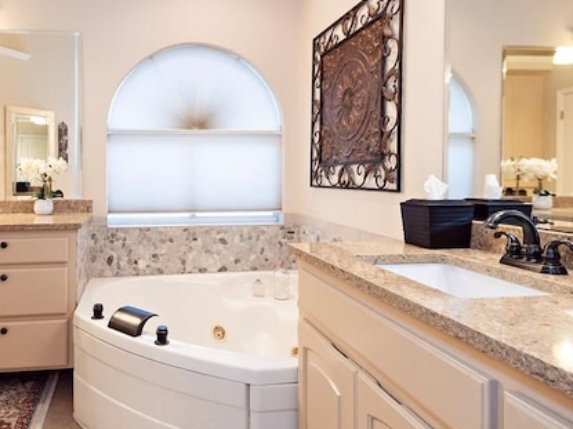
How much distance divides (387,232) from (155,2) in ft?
6.98

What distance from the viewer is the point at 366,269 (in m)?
1.33

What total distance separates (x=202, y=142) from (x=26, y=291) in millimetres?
1468

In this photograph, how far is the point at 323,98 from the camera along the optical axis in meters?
2.97

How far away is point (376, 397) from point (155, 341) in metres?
1.08

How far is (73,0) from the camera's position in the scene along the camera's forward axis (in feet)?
10.5

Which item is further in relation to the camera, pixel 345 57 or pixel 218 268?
pixel 218 268

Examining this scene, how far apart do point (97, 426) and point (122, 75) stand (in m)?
2.12

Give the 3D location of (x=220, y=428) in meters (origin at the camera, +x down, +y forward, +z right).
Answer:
(0.75, 1.78, -0.23)

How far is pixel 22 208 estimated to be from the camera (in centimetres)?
311

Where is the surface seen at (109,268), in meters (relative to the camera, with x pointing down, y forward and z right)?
(0.34, 3.23, -1.13)

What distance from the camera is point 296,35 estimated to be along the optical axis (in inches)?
138

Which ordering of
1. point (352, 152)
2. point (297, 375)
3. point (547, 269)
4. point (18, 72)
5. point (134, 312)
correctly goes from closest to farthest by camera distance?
point (547, 269) < point (297, 375) < point (134, 312) < point (352, 152) < point (18, 72)

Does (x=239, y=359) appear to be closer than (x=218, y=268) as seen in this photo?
Yes

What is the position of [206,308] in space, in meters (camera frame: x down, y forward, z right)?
(0.55, 2.99, -0.47)

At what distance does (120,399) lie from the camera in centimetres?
205

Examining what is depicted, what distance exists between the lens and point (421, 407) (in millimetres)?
965

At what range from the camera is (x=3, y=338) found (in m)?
2.54

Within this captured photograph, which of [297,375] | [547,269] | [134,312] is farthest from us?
[134,312]

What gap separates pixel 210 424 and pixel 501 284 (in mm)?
1071

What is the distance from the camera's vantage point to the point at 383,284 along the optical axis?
114 centimetres

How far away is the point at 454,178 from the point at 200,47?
6.96 feet
